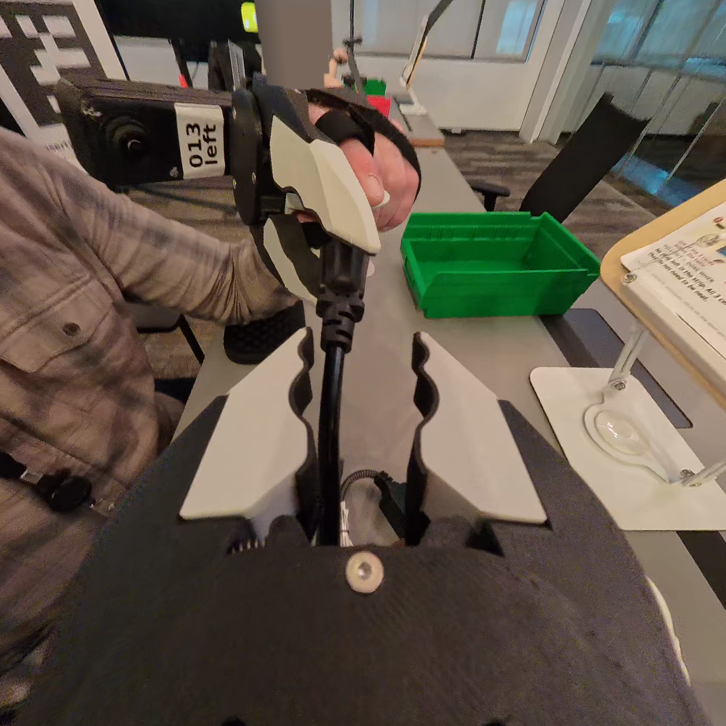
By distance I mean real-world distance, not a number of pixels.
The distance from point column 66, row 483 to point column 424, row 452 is 15.6 in.
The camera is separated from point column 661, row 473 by 14.3 in.
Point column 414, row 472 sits 2.9 in from the camera.
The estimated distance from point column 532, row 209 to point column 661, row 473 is 48.0 in.
